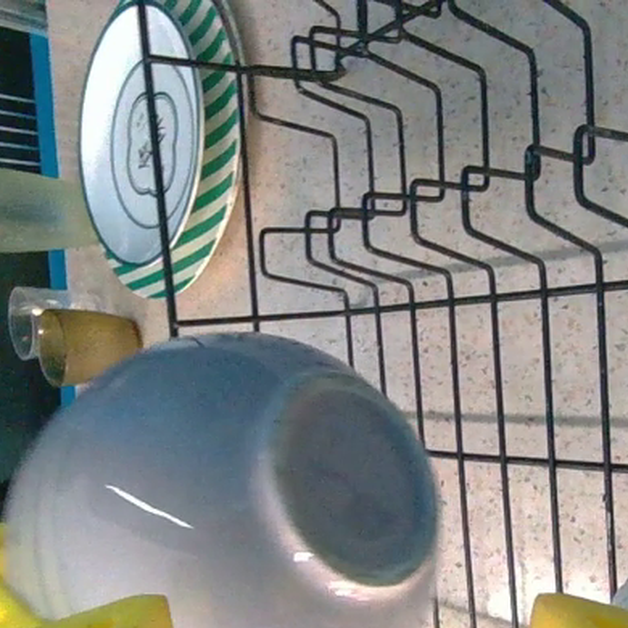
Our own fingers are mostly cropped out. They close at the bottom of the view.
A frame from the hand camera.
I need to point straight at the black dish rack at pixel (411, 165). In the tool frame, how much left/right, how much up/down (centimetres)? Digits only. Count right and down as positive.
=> (+3.7, -3.1)
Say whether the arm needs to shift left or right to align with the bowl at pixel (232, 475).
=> left
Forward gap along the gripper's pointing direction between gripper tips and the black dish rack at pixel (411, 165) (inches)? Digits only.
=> 12.1
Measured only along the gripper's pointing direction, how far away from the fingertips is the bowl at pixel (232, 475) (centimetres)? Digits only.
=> 3.5
